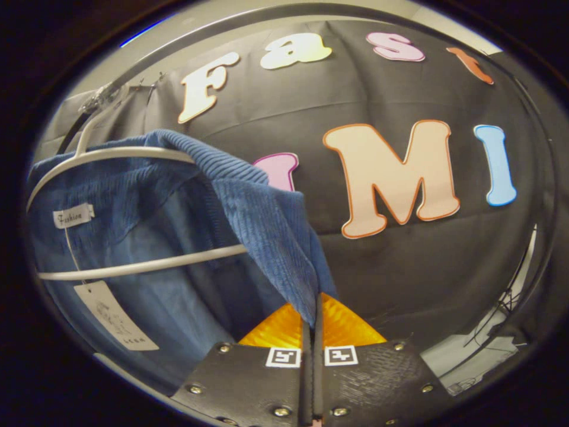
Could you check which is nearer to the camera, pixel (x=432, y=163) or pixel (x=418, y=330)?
pixel (x=432, y=163)
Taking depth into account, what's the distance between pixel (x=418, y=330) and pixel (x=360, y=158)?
0.726 metres
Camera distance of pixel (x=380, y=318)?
0.468 metres
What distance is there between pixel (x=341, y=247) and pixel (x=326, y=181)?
0.193 metres
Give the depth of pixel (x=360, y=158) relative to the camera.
0.392 metres
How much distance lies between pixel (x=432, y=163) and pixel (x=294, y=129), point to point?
0.367 metres
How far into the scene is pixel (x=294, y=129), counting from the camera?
0.436 metres
